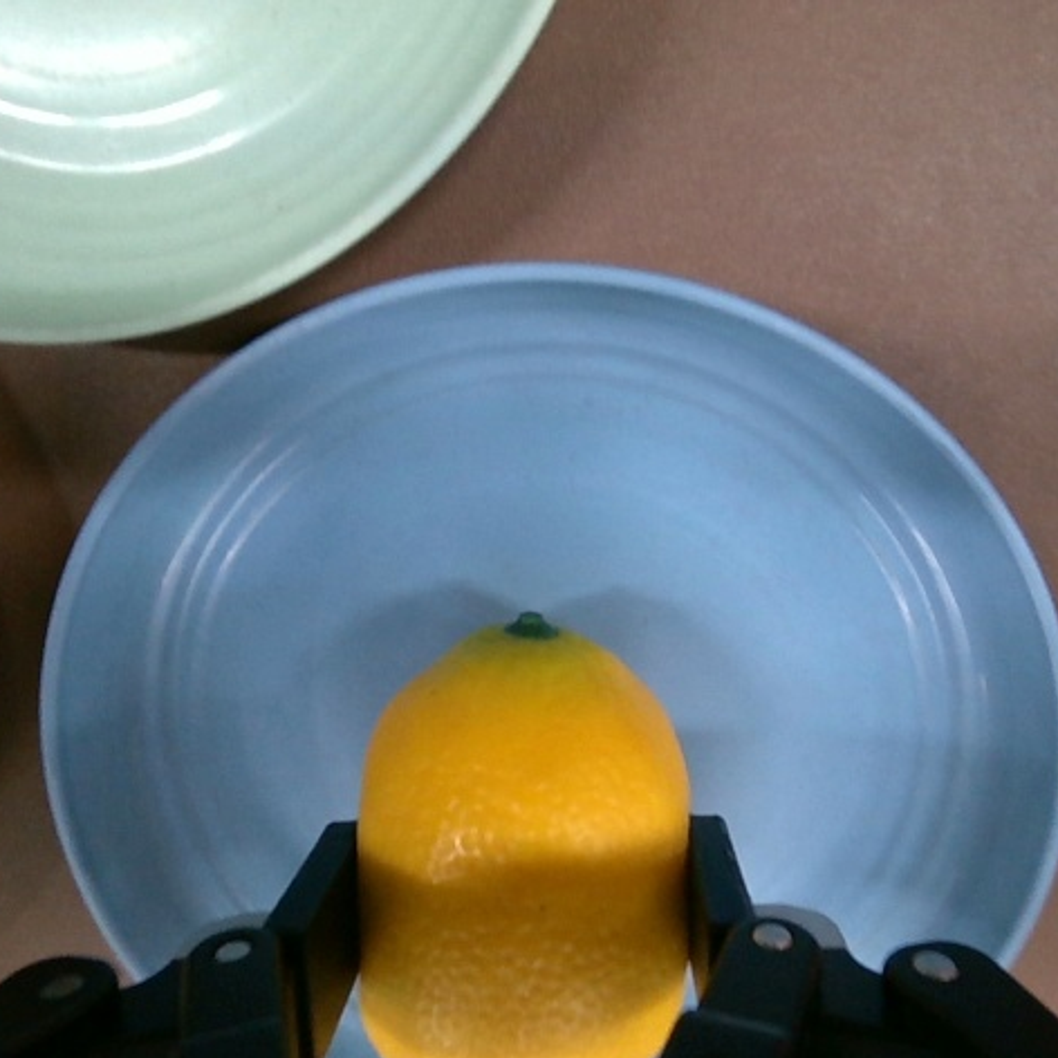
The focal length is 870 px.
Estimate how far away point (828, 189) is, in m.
0.16
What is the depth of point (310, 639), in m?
0.18
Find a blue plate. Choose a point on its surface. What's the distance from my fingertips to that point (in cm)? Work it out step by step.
Where the fingertips would meet: pixel (524, 857), depth ≈ 16.4 cm
Blue plate: pixel (823, 563), depth ≈ 16.6 cm
Forward = object depth − fingertip depth = 16.6 − 16.4 = 0.2 cm
Right of the fingertips ≈ 5.7 cm
Down from the fingertips ≈ -5.5 cm
Total distance = √(forward² + right² + down²) = √(0.2² + 5.7² + (-5.5)²) = 7.9 cm
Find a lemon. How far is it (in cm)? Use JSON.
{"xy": [525, 848], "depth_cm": 12.8}
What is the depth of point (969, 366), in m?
0.17
